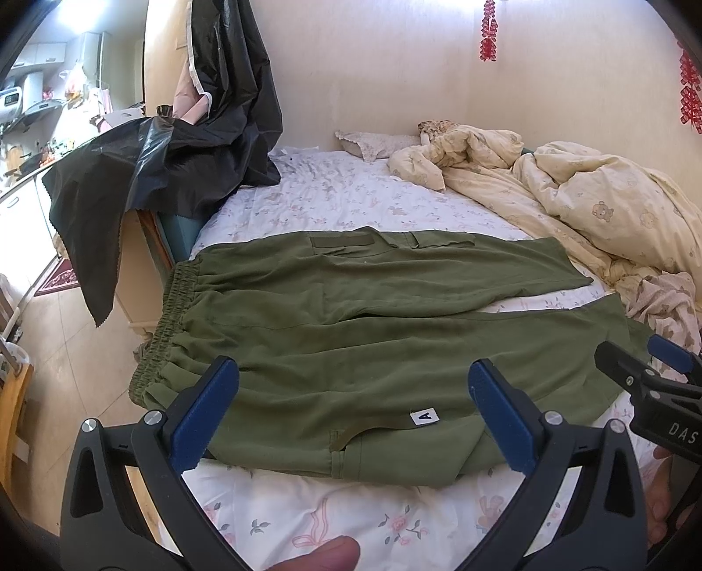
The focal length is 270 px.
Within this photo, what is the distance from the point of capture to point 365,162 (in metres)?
1.226

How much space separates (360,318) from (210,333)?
21.3cm

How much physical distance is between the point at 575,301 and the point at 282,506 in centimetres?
65.7

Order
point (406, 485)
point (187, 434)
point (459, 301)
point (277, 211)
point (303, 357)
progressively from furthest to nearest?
point (277, 211) > point (459, 301) > point (303, 357) > point (406, 485) > point (187, 434)

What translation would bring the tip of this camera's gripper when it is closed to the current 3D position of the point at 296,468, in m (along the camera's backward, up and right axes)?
(-0.089, -0.149, -0.055)

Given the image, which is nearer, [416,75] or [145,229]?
[145,229]

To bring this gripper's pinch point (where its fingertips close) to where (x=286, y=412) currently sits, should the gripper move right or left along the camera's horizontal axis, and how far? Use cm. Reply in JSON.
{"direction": "left", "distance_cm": 7.2}

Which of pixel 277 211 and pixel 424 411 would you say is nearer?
pixel 424 411

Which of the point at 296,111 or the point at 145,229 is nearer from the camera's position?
the point at 145,229

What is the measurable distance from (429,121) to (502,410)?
1.732 metres

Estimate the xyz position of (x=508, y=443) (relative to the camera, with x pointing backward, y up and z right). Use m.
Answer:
(-0.066, -0.053, 0.051)

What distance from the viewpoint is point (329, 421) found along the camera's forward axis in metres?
0.265

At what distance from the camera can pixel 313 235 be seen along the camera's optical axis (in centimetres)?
53.7

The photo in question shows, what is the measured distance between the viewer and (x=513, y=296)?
1.528 feet

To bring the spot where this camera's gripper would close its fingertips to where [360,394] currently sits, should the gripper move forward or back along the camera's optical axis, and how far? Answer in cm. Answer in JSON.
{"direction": "forward", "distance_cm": 16.2}

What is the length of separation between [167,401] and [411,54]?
1.923m

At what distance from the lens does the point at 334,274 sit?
494 mm

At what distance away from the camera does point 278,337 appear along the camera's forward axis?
1.167 ft

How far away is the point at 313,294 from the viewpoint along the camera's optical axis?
0.441m

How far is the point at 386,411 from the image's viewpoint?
0.280 m

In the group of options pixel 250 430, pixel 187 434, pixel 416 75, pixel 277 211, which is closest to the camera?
pixel 187 434

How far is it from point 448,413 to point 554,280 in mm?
472

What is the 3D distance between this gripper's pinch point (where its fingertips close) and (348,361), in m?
0.215

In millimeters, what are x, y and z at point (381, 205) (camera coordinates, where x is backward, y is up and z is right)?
(-791, 232, 90)

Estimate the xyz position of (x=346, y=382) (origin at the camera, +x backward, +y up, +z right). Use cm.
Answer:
(-31.4, -12.1, -0.7)

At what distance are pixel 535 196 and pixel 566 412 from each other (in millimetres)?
770

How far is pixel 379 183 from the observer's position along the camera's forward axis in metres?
0.968
